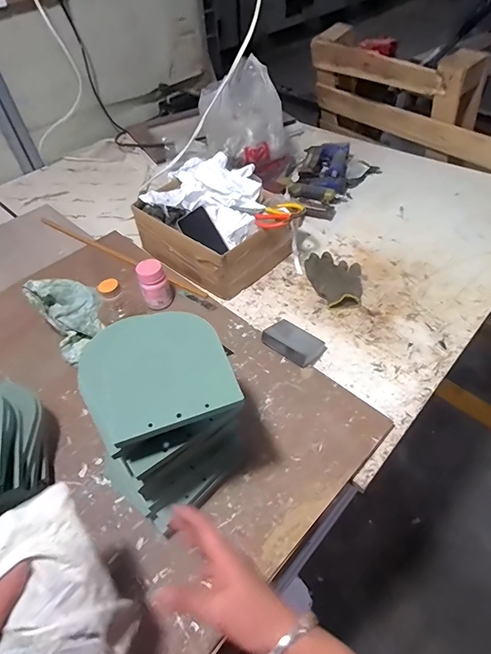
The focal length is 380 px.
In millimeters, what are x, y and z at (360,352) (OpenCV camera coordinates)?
(218, 48, 725)

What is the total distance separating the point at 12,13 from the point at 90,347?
123.9cm

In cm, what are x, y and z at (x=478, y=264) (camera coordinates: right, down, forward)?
(53.2, -14.3, 87.2)

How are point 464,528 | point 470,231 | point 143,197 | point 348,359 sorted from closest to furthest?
1. point 348,359
2. point 143,197
3. point 470,231
4. point 464,528

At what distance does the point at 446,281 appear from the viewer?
2.761 ft

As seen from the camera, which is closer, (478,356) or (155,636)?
(155,636)

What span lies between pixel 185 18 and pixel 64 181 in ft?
2.606

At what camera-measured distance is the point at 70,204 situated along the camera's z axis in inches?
46.62

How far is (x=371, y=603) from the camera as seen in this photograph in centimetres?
117.3

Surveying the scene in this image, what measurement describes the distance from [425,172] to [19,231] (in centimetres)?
122.4

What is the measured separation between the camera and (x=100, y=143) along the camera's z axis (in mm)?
1447

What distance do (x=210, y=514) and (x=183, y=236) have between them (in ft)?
1.860

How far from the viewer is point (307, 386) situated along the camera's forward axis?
0.665 meters

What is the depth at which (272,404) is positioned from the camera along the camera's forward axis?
2.124ft

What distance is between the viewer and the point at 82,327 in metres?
0.721

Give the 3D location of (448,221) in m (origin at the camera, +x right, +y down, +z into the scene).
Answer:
(0.528, -0.276, 0.994)

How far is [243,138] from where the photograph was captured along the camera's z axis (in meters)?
1.056

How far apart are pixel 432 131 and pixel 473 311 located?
29.90 inches

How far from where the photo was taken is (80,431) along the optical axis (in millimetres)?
635

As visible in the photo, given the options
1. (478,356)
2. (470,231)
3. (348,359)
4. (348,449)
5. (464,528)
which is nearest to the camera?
(348,449)

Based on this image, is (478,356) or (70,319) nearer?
(70,319)

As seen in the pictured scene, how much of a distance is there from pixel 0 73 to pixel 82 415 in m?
1.167

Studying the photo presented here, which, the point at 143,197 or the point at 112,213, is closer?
the point at 143,197
